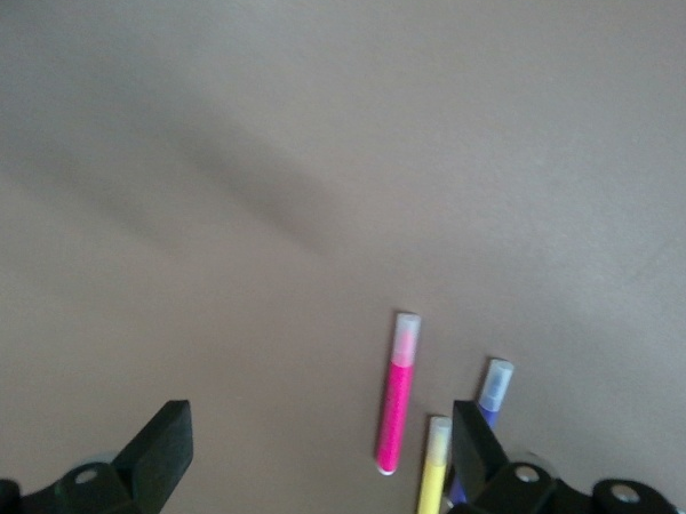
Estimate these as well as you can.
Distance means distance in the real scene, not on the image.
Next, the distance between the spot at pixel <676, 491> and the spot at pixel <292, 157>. 0.388 m.
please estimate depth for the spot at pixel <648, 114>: 0.260 m.
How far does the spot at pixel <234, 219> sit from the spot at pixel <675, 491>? 0.395 m.
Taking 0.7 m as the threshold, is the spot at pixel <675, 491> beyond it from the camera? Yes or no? No.
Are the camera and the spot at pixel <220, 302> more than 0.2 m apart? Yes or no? Yes.
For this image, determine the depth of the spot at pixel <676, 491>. 0.339 m.
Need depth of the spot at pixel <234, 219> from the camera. 0.294 m.
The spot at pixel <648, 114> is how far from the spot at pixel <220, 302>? 0.298 m.
